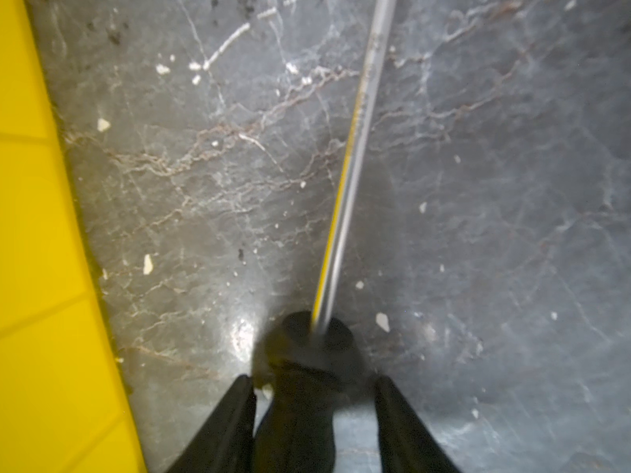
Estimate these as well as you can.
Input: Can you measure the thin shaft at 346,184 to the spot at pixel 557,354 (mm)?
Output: Roughly 89 millimeters.
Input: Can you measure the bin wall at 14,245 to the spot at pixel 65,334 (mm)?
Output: Roughly 29 millimeters.
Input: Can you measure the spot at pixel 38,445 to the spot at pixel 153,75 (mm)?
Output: Roughly 105 millimeters.
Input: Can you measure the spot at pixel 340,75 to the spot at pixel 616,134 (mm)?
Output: Roughly 79 millimeters.
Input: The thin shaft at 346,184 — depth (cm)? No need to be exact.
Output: Roughly 8 centimeters.
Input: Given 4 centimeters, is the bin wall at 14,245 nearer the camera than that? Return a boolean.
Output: False
